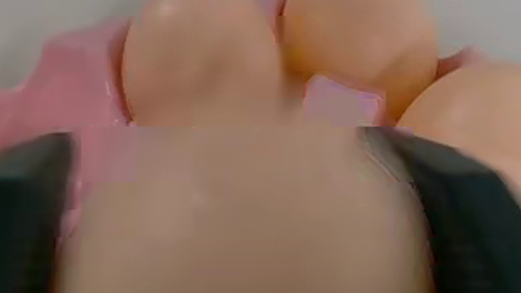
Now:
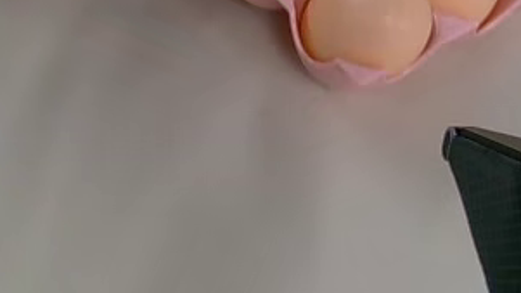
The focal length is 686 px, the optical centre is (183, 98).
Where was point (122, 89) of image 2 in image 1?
out of view
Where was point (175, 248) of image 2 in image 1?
out of view
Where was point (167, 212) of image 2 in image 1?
out of view
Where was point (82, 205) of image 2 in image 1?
out of view
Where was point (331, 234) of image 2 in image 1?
out of view
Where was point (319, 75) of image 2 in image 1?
out of view
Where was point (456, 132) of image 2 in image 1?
on the gripper
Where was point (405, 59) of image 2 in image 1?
out of view
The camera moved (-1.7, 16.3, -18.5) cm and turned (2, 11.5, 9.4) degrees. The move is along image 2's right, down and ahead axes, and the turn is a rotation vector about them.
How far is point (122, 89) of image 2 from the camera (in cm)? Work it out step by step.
Match in image 1: out of view, so can't triangulate
Depth by eye ≈ 24.7 cm
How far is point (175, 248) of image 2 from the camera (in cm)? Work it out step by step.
Match in image 1: out of view, so can't triangulate
Depth by eye ≈ 20.7 cm
